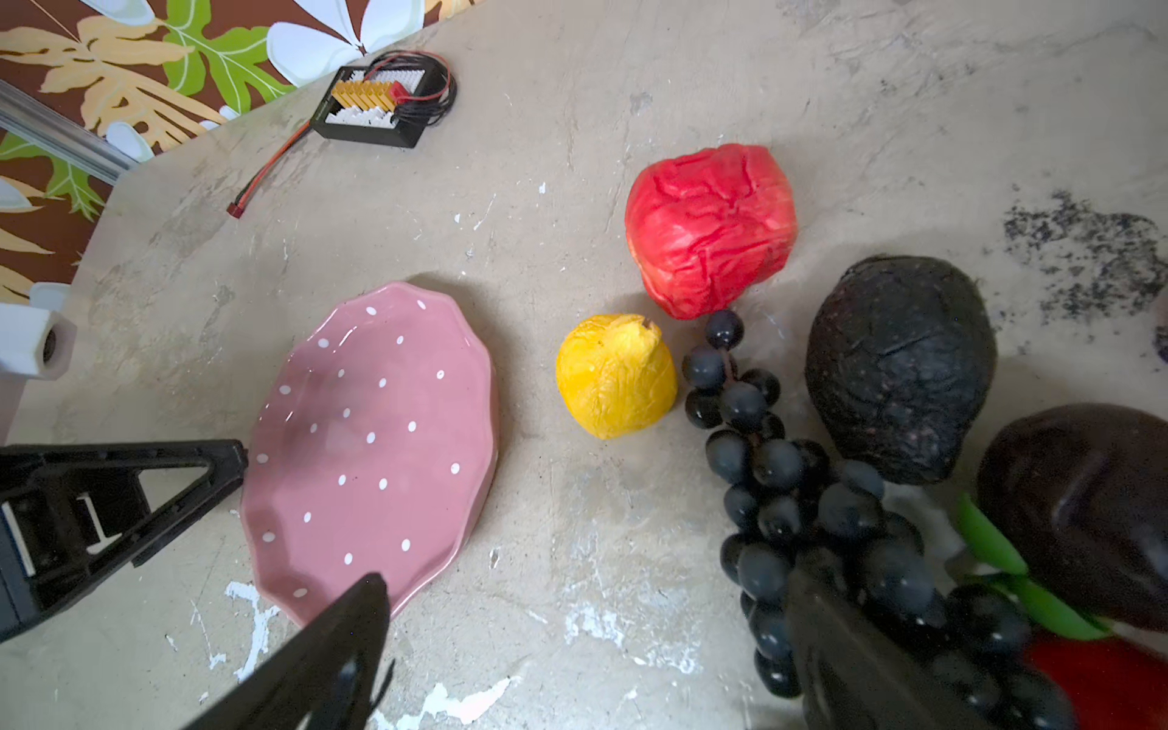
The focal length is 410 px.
(1) If I pad the canvas so the pink polka-dot fruit bowl at (375, 437) ends up centred, which side needs no padding, left or right?
Solution: right
(2) Is the horizontal gap from the pink polka-dot fruit bowl at (375, 437) to the left edge bigger than half the image width?
Solution: no
